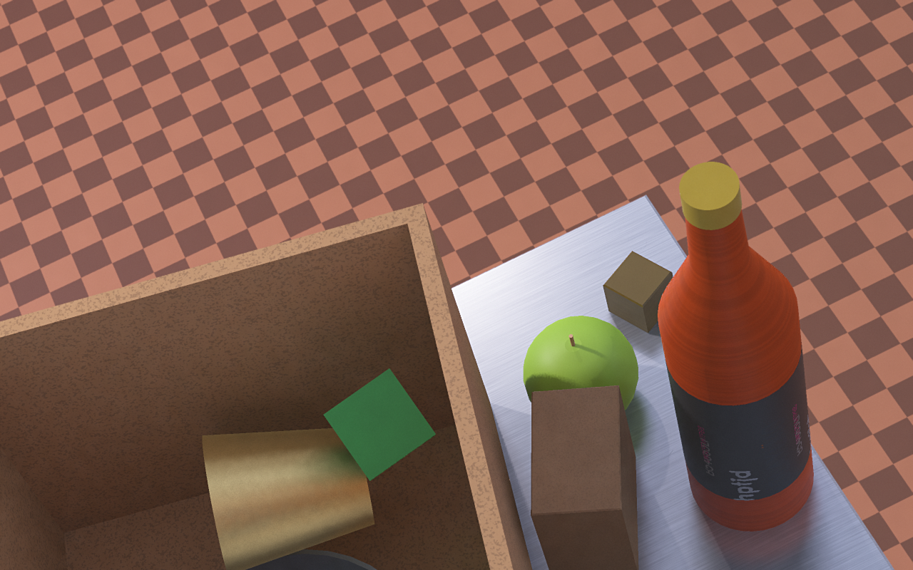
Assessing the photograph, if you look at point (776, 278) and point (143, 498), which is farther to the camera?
point (143, 498)

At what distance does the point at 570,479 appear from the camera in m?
1.191

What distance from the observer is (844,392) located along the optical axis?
2236 mm

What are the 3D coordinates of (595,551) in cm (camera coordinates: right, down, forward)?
(8.3, 15.8, 121.9)

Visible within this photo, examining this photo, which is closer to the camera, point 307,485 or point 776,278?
point 776,278

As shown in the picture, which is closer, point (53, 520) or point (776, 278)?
point (776, 278)

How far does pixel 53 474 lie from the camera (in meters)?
1.280

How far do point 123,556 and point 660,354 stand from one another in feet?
1.209

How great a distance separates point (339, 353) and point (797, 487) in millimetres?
285

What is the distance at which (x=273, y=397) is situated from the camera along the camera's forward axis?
1.261 metres

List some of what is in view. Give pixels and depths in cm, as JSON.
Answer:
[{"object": "box", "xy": [583, 479], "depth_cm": 118.9}, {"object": "cup", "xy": [282, 492], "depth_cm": 119.5}]

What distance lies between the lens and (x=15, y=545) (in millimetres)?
1219

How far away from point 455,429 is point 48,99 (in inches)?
59.68

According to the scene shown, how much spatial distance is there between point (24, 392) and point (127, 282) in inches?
51.64

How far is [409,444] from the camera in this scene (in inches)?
45.79

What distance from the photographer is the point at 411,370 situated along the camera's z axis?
126.7 cm

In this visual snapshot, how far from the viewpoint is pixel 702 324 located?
1087 millimetres

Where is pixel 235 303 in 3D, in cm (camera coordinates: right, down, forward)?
(-12.6, 1.1, 117.8)
